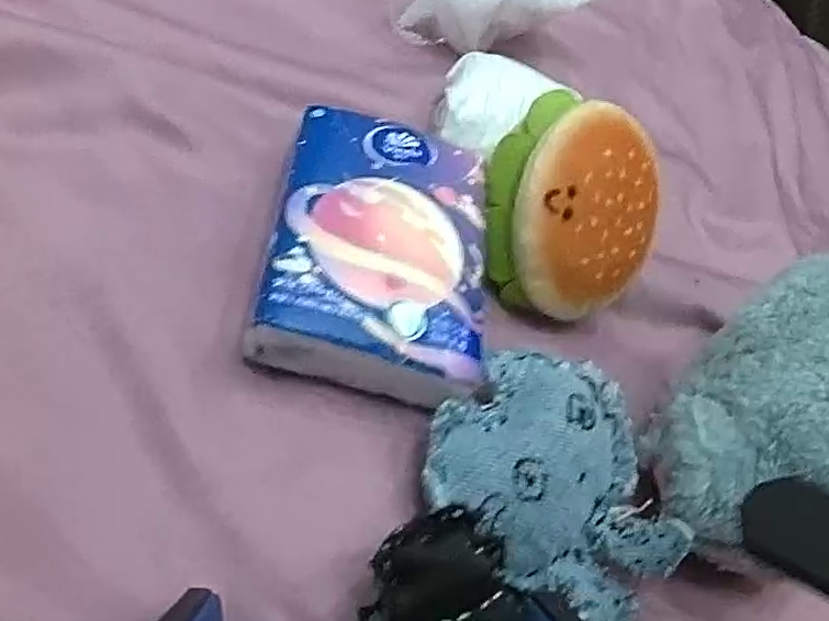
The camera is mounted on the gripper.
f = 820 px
Operator: From the camera's viewpoint, on which side of the tissue pack near (368, 297) is the burger plush near (575, 174) located: right or left?
Robot: right
Operator: Which direction, right or left from the camera's perspective, does the burger plush near (575, 174) travel if someone pushes it directly away from the tissue pack near (368, 297)?
Robot: right
Operator: If this photo were rotated 180 degrees, which would then sit nearer the top edge, the tissue pack near (368, 297) or the burger plush near (575, 174)?
Robot: the tissue pack
Operator: If a level laser beam moves upward across the image from its bottom, which of the tissue pack near (368, 297) or the burger plush near (575, 174) does it cross first?
Robot: the tissue pack
